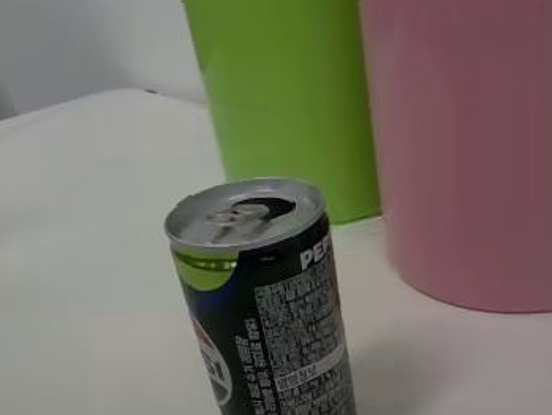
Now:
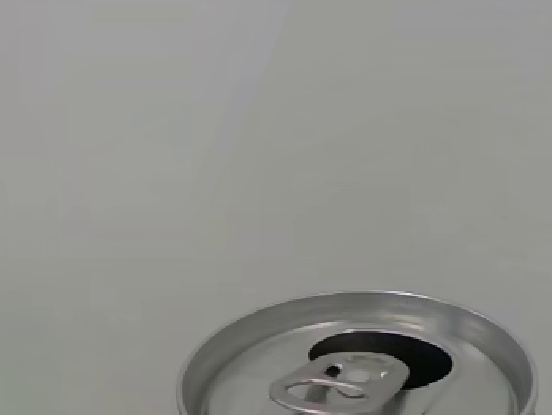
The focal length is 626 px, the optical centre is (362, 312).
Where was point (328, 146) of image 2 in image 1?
out of view
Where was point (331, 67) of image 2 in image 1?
out of view
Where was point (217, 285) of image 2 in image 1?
out of view
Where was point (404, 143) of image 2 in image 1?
out of view
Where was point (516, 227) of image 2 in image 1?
out of view
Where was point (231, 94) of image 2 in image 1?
out of view
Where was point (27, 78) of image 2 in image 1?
out of view
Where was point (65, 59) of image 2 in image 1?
out of view
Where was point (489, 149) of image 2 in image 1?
out of view
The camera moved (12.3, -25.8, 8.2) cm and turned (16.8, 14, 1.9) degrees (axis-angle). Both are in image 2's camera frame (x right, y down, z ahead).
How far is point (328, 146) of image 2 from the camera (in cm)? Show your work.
Match in image 1: out of view, so can't triangulate
Depth ≈ 21.7 cm
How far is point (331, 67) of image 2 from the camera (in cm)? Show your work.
Match in image 1: out of view, so can't triangulate
Depth ≈ 20.8 cm
